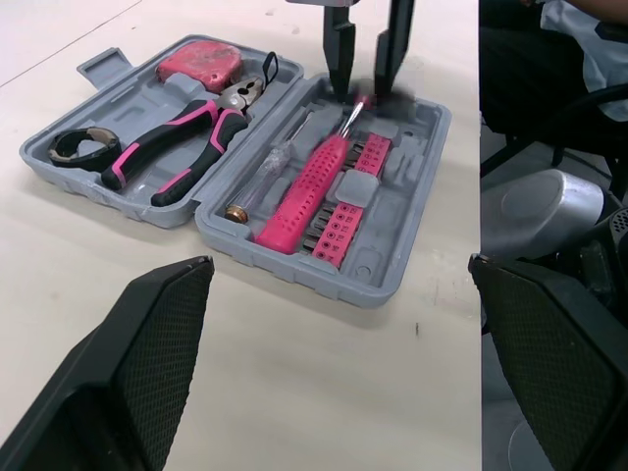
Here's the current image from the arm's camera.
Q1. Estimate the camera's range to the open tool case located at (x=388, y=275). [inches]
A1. 7.7 inches

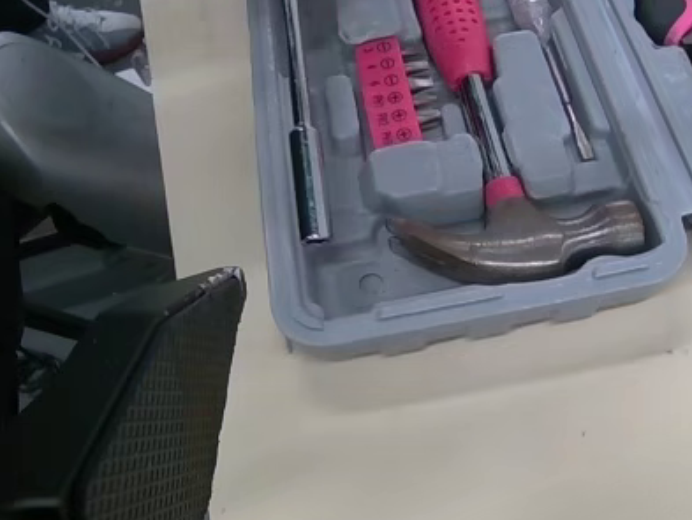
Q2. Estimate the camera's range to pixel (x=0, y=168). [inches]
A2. 14.5 inches

